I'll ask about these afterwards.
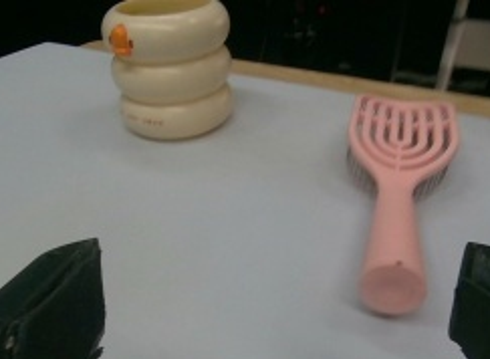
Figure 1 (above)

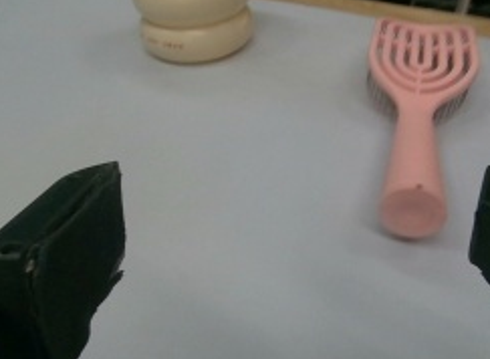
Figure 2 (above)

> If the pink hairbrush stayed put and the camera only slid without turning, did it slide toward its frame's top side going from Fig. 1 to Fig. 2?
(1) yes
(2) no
(2) no
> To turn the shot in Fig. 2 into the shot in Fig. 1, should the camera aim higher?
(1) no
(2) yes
(2) yes
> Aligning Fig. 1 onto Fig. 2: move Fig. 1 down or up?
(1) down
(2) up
(2) up
